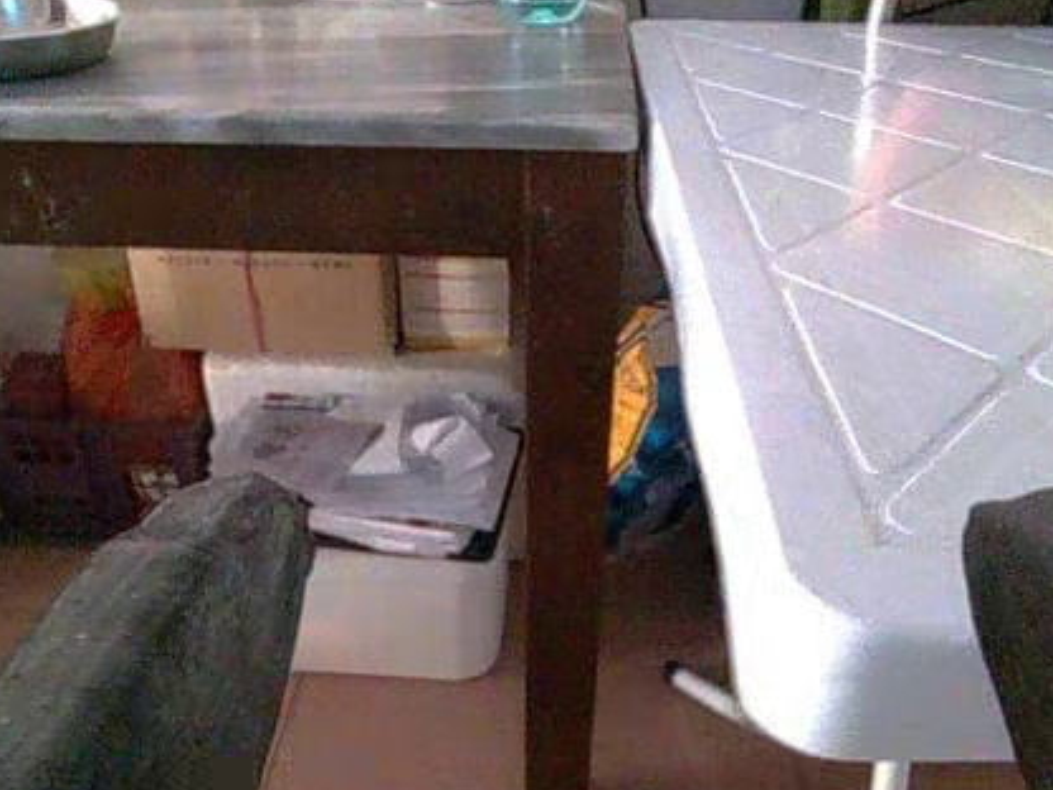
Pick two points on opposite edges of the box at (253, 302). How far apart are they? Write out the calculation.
Physical span ≈ 29.0 cm
Edges: (137, 302), (393, 302)
Apparent span = 393 - 137 = 256 px
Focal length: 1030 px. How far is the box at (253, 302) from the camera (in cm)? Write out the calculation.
Depth = focal length · physical span / apparent span = 1030 · 29.0 / 256 = 116.7 cm
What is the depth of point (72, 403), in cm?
126.8
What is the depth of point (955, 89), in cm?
65.4
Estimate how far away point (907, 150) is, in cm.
53.7
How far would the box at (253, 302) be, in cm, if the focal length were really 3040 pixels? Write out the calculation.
Depth = focal length · physical span / apparent span = 3040 · 29.0 / 256 = 344.4 cm
